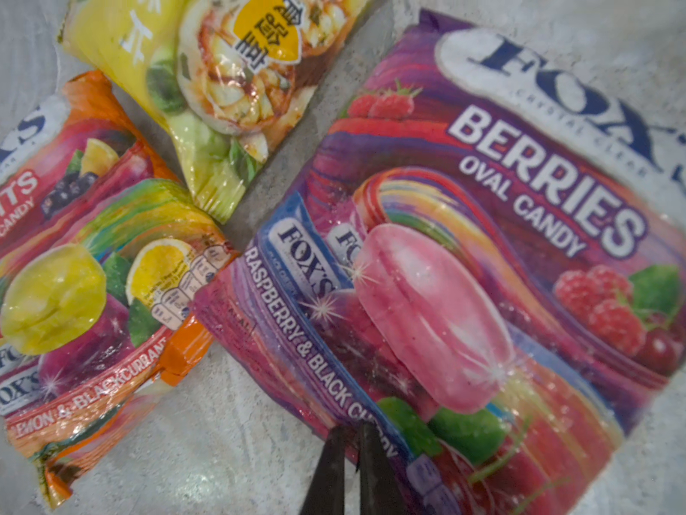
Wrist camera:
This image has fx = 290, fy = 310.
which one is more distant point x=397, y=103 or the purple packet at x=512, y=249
Point x=397, y=103 lies farther out.
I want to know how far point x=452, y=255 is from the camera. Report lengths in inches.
The depth is 2.9 inches.
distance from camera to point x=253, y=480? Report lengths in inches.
Depth: 4.5 inches.
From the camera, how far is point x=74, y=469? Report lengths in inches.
4.7 inches from the camera.
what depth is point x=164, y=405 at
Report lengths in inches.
5.1 inches, roughly.
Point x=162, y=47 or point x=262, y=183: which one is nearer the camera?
Point x=162, y=47 is closer to the camera.
